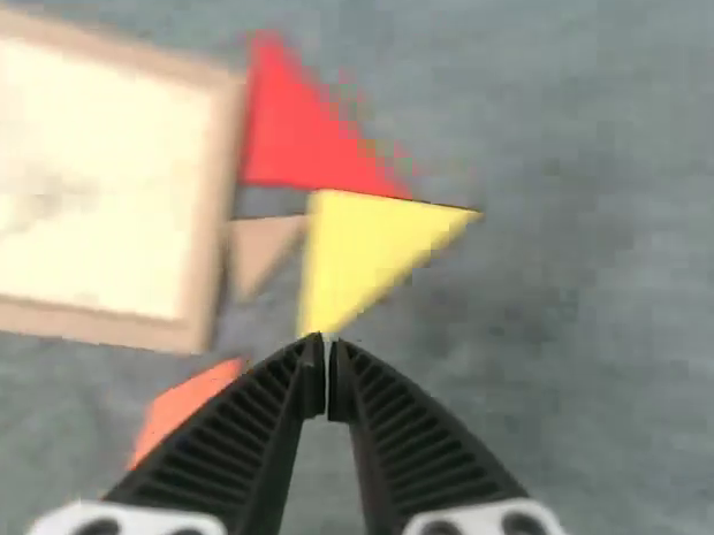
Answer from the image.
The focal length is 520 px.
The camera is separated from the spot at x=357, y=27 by 23.5 cm.
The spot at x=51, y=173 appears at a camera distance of 20.5 cm.
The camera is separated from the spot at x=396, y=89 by 23.4 cm.
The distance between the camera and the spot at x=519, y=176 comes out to 23.8 cm.
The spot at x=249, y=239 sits 21.3 cm from the camera.
